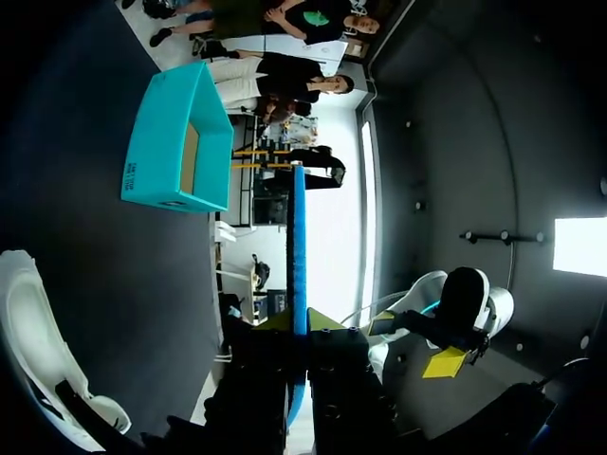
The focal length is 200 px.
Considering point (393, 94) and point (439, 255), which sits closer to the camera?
point (439, 255)

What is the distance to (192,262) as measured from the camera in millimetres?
621

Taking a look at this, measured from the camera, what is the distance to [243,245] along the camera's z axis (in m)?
2.972

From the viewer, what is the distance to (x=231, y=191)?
2.871 m

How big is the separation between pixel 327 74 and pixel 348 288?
357.3 cm

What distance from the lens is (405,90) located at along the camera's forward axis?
255.7 cm

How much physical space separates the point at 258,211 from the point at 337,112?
7.920ft

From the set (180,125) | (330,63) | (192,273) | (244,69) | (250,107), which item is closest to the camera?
(180,125)

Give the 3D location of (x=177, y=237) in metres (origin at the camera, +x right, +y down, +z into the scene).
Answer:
(-0.371, 0.015, 0.518)

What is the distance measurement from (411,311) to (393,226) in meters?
3.065

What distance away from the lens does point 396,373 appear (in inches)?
110.87

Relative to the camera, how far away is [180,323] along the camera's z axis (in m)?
0.483

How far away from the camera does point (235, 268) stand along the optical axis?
2954 mm

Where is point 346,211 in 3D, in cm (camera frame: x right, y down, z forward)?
(73.2, -33.4, 321.0)

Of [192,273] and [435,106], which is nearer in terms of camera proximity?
[192,273]

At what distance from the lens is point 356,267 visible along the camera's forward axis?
3234 millimetres

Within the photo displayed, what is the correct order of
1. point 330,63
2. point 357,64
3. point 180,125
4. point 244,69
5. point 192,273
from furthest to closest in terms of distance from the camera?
1. point 357,64
2. point 330,63
3. point 244,69
4. point 192,273
5. point 180,125

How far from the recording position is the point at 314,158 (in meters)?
2.229

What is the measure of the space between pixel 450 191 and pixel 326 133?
223.7 centimetres

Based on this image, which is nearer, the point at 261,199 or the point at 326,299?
the point at 261,199

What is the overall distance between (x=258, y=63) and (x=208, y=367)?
73.06 inches

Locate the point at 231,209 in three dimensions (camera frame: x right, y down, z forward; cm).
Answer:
(-104.9, -33.6, 287.2)

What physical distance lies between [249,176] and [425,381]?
13.769 ft
